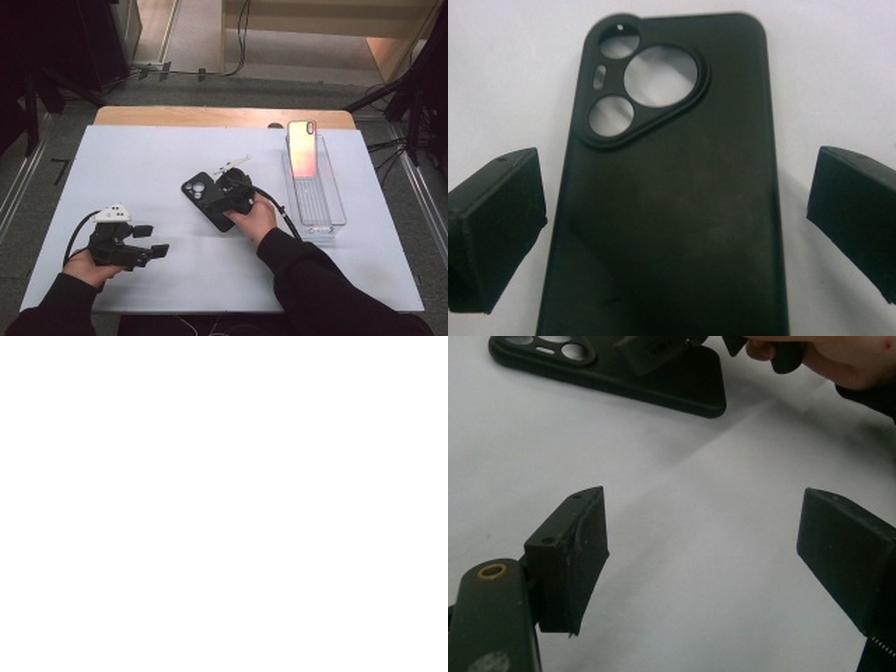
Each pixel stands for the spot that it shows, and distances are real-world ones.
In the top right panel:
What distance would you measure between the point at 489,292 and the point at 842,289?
0.10m

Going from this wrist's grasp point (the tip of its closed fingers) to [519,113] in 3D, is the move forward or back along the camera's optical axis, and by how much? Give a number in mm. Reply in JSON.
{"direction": "forward", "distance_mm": 20}

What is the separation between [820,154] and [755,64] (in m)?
0.05

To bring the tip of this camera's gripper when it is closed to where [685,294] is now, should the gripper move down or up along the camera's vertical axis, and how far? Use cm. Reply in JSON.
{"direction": "down", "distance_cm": 3.1}

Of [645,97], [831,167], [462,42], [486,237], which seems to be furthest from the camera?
[462,42]

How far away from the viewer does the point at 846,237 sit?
0.264 ft

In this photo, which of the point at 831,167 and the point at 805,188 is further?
the point at 805,188

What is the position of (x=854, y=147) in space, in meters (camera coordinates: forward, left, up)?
(0.115, -0.067, 0.007)

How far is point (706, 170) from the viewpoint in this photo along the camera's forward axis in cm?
10.3

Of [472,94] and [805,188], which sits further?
[472,94]

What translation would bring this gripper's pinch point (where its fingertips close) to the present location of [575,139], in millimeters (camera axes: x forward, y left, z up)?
(1, 39, 17)

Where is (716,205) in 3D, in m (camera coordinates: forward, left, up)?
(0.099, -0.014, -0.012)

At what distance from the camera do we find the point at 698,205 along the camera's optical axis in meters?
0.10

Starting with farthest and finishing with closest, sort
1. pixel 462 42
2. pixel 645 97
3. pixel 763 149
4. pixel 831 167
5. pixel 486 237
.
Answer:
pixel 462 42 > pixel 645 97 > pixel 763 149 > pixel 831 167 > pixel 486 237

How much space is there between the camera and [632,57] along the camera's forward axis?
123mm

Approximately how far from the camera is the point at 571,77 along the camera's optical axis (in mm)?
137

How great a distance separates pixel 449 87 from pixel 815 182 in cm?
16.5

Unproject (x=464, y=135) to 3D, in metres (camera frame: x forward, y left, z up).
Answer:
(0.131, 0.094, 0.015)

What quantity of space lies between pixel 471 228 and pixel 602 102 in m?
0.08

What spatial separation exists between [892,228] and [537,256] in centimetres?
10.8

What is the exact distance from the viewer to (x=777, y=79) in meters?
0.13

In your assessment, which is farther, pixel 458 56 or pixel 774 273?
pixel 458 56

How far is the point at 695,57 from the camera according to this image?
0.12m

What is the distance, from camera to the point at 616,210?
10.0 centimetres

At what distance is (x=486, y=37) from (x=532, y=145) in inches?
2.89

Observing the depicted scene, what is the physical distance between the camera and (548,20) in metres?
0.15

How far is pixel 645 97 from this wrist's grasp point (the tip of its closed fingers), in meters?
0.04
